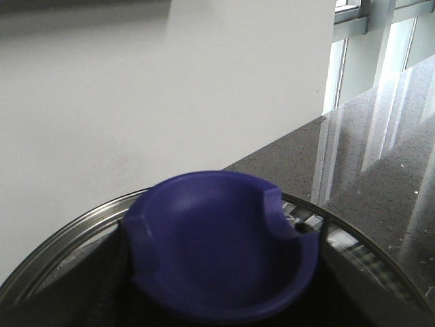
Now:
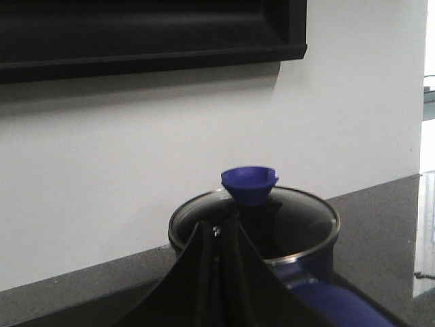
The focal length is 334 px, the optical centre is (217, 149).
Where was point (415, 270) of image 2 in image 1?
hidden
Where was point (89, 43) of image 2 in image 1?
out of view
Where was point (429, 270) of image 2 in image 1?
hidden
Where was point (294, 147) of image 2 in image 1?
[199, 105]
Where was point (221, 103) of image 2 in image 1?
[84, 49]
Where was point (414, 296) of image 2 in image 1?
hidden
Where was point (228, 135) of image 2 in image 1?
[102, 100]
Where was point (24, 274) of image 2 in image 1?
out of view
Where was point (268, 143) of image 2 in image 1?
[165, 104]
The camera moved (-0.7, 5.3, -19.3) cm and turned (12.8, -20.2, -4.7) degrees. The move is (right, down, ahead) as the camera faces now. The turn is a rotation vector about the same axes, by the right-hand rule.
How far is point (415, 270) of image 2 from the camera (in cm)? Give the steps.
Same point in image 1: hidden, so can't triangulate
Depth ≈ 48.1 cm
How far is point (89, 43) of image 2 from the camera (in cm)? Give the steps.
Same point in image 1: out of view, so can't triangulate
Depth ≈ 44.1 cm
